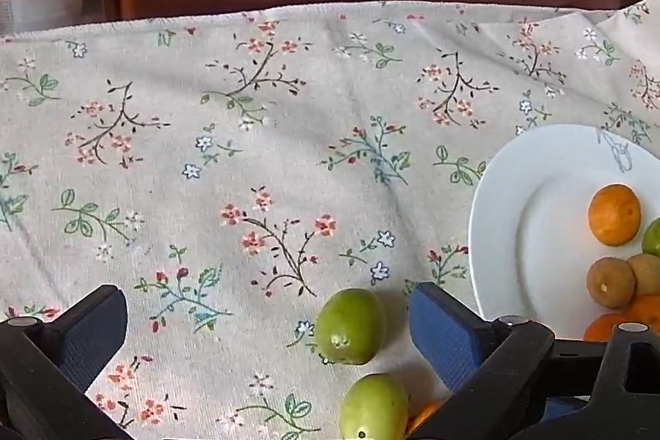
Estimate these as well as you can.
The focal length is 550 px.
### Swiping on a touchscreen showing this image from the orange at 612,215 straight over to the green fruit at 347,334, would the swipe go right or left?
Left

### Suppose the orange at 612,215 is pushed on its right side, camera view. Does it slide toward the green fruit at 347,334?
Yes

